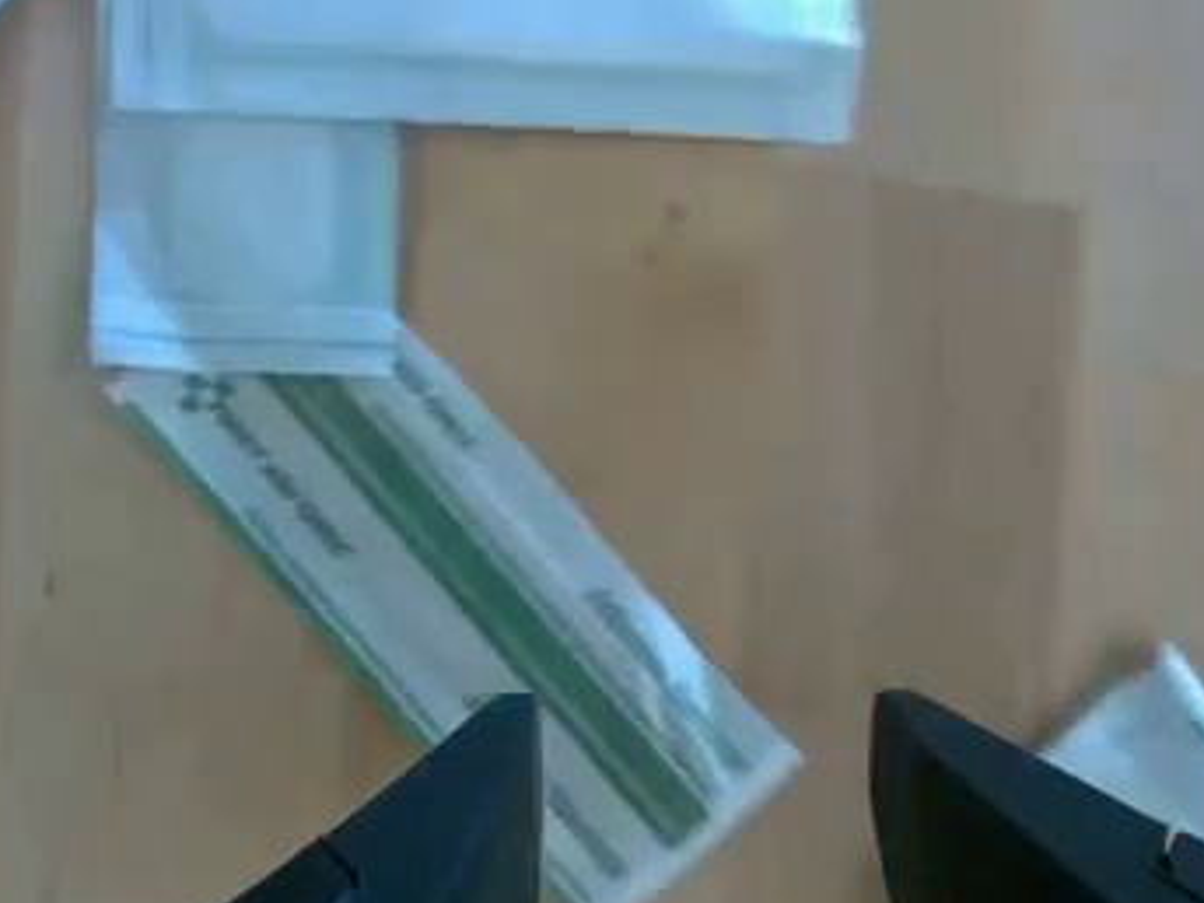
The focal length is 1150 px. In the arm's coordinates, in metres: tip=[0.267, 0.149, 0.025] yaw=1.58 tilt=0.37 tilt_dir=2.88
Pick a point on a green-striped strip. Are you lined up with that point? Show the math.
Green-striped strip: at (456, 610)
Where the gripper would land: (678, 704)
Offset right in the picture ≈ -0.028 m
Offset up in the picture ≈ 0.012 m
Picture right, in the arm's axes = (cos(yaw), sin(yaw)) = (cos(1.58), sin(1.58)) = (-0.009, 1.000)
Picture up, in the arm's axes = (-sin(yaw), cos(yaw)) = (-1.000, -0.009)
Move = offset right · picture right + offset up · picture up = -0.028 · (-0.009, 1.000) + 0.012 · (-1.000, -0.009) = (-0.012, -0.028) m
Target = tip + move = (0.267, 0.149) + (-0.012, -0.028) = (0.255, 0.121) m
Distance to move = √((-0.012)² + (-0.028)²) = 0.030 m
Lined up (within 0.02 m)? 0.030 ≥ 0.02, so no
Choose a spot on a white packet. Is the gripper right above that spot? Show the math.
White packet: at (474, 36)
Where the gripper would land: (678, 704)
Offset right in the picture ≈ -0.025 m
Offset up in the picture ≈ 0.081 m
Picture right, in the arm's axes = (cos(yaw), sin(yaw)) = (cos(1.58), sin(1.58)) = (-0.009, 1.000)
Picture up, in the arm's axes = (-sin(yaw), cos(yaw)) = (-1.000, -0.009)
Move = offset right · picture right + offset up · picture up = -0.025 · (-0.009, 1.000) + 0.081 · (-1.000, -0.009) = (-0.081, -0.026) m
Target = tip + move = (0.267, 0.149) + (-0.081, -0.026) = (0.186, 0.123) m
Distance to move = √((-0.081)² + (-0.026)²) = 0.085 m
Lined up (within 0.02 m)? 0.085 ≥ 0.02, so no
